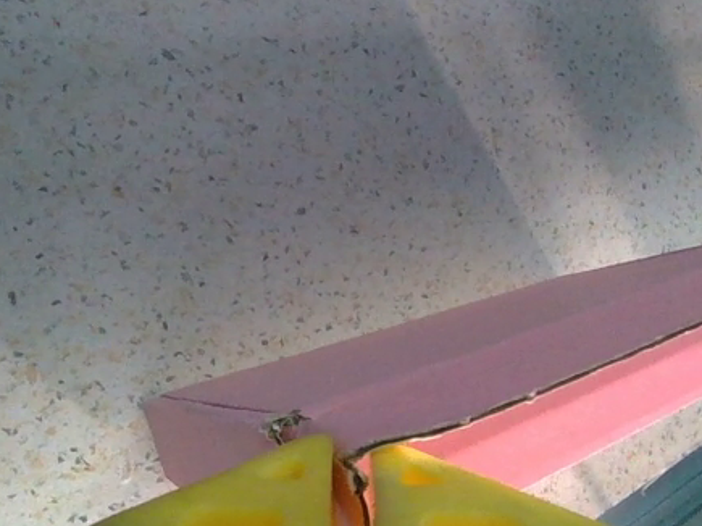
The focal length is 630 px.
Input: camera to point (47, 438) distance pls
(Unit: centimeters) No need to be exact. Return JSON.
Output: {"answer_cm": 20}
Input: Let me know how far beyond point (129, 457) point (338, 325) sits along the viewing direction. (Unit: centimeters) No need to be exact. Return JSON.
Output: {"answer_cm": 4}
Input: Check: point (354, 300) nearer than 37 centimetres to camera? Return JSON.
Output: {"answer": true}
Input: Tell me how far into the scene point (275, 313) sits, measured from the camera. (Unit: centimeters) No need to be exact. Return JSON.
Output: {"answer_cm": 24}
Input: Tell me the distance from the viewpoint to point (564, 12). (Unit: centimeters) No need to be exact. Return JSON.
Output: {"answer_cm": 31}
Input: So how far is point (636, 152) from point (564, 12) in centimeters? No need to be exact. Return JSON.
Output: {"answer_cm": 9}
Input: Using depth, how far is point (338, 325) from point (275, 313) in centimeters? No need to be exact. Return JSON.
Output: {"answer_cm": 3}
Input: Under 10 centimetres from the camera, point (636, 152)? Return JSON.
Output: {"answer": false}
